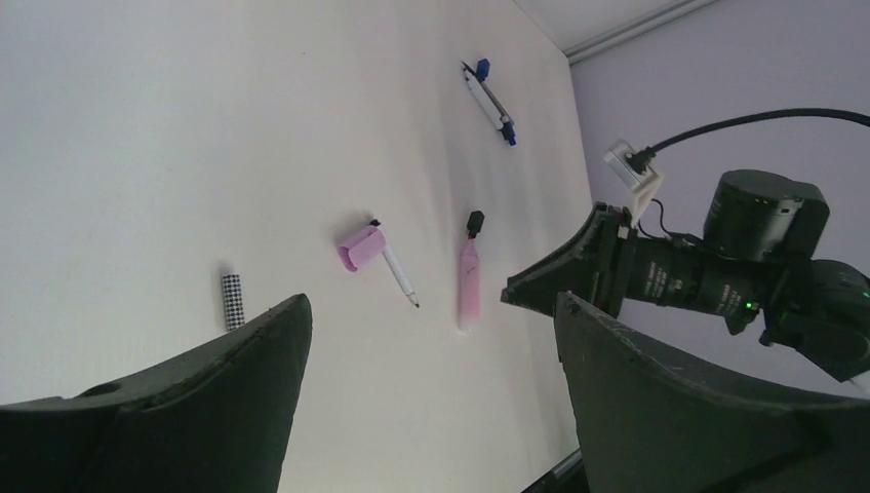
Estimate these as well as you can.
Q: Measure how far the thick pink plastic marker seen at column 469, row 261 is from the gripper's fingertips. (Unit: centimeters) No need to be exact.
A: The distance from the fingertips to the thick pink plastic marker seen at column 469, row 261 is 31 cm.
